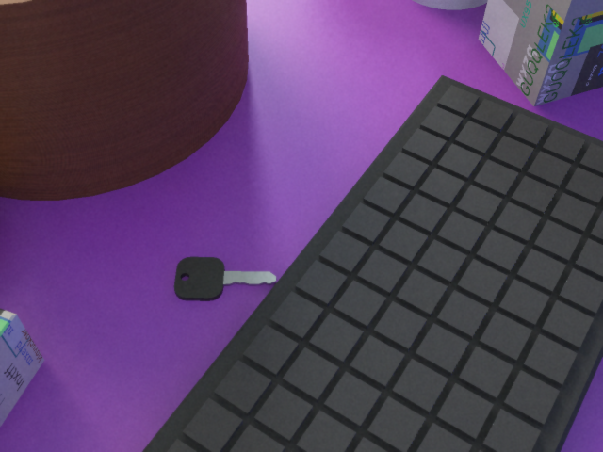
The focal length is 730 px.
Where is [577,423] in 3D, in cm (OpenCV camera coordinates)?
(11.0, 7.8, 29.0)

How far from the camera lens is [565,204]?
33.5 cm

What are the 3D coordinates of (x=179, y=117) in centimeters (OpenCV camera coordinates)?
(-5.8, -5.2, 34.9)

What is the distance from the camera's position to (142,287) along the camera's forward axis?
0.327 meters

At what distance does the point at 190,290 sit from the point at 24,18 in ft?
0.425

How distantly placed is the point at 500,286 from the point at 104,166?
189mm

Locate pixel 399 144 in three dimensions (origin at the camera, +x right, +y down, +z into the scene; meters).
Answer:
(0.048, -0.040, 0.361)

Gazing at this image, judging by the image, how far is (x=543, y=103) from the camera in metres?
0.397

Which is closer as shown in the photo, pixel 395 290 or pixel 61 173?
pixel 395 290

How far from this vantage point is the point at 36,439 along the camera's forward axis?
285 millimetres

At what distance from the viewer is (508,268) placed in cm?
31.3

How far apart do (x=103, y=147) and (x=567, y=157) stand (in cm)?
22.1

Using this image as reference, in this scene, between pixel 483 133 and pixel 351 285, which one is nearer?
pixel 351 285

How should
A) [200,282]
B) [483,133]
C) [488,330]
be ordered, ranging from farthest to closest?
[483,133]
[200,282]
[488,330]

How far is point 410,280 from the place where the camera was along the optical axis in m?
0.310

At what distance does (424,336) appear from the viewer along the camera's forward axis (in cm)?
29.7

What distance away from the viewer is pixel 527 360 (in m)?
0.287

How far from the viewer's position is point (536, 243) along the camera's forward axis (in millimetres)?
321

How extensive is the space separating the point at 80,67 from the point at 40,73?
16 mm

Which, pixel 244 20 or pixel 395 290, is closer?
pixel 395 290

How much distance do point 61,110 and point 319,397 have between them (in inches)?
6.36

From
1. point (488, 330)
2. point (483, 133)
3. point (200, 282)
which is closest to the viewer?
point (488, 330)

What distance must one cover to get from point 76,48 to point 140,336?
122 mm
